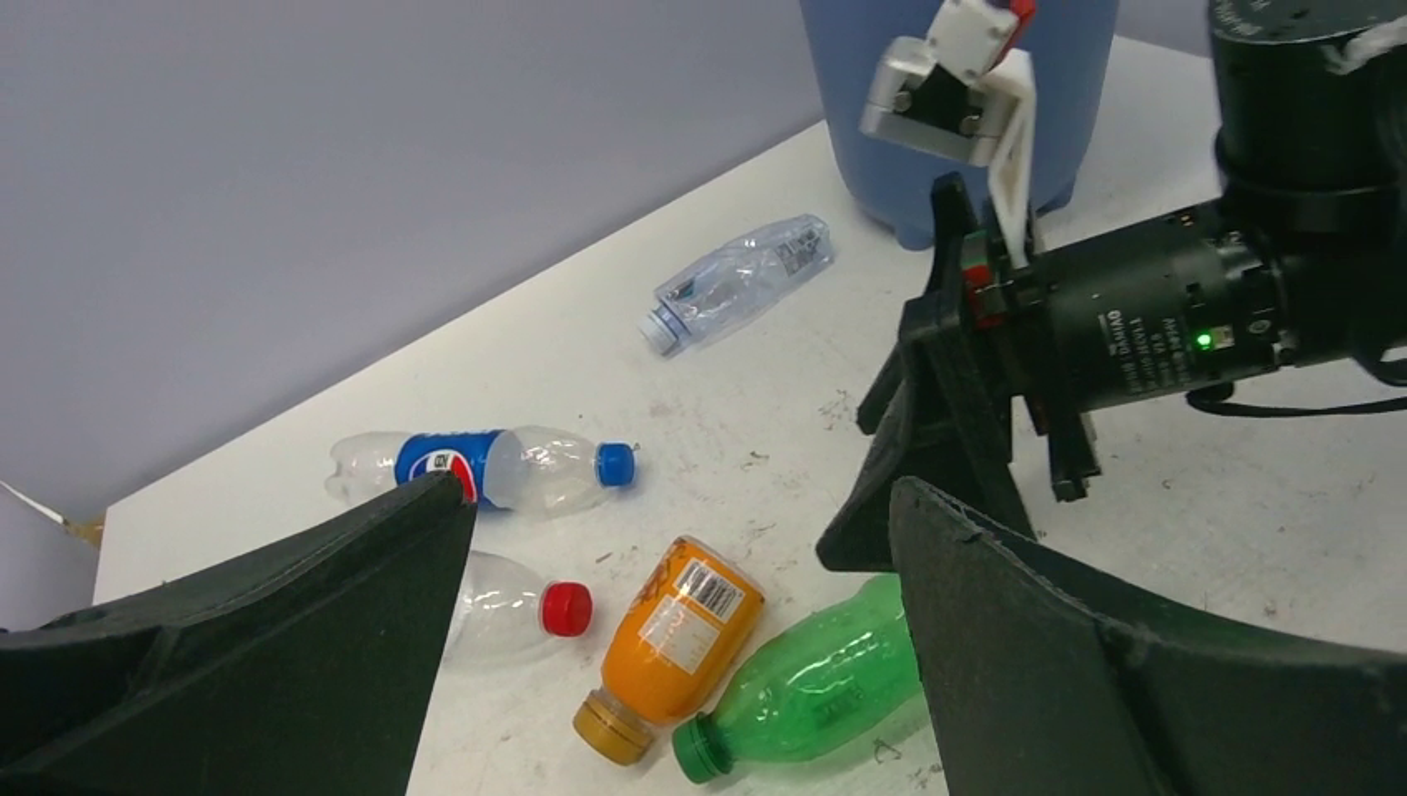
Query: What's the distance between the blue-labelled bottle at (x=530, y=468) and the orange bottle at (x=696, y=609)? Roughly is fine.
Result: 19 centimeters
Query: Hey, how wide's the orange bottle at (x=696, y=609)? Roughly is fine.
Result: 6 centimeters
Query: Need to know the nearer one: the blue-labelled bottle at (x=530, y=468) or the green cap at (x=705, y=762).
Result: The green cap
Query: What is the longest dimension of the orange bottle at (x=696, y=609)? Roughly is fine.
Result: 12 centimeters
